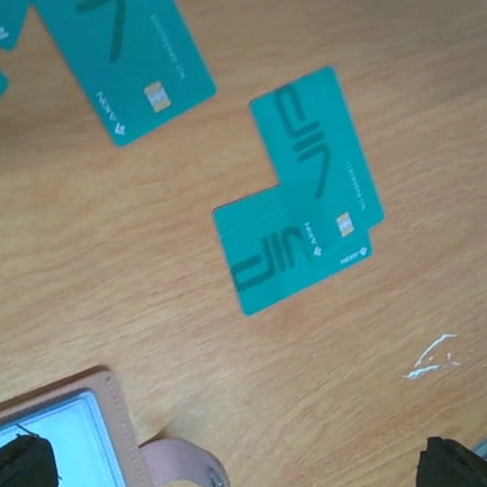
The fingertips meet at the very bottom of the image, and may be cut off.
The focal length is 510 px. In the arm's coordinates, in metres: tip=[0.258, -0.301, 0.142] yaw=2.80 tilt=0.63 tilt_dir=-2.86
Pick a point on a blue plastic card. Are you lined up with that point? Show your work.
Blue plastic card: pixel (122, 36)
Going straight down, the gripper lands at: (74, 336)
Error right in the picture ≈ 0.021 m
Error up in the picture ≈ 0.121 m
Picture right, in the arm's axes = (cos(yaw), sin(yaw)) = (cos(2.80), sin(2.80)) = (-0.942, 0.335)
Picture up, in the arm's axes = (-sin(yaw), cos(yaw)) = (-0.335, -0.942)
Move = error right × picture right + error up × picture up = 0.021 × (-0.942, 0.335) + 0.121 × (-0.335, -0.942) = (-0.060, -0.107) m
New position = tip + move = (0.258, -0.301) + (-0.060, -0.107) = (0.198, -0.408) m
Length of the move = √((-0.060)² + (-0.107)²) = 0.123 m
Lined up (within 0.02 m)? 0.123 ≥ 0.02, so no
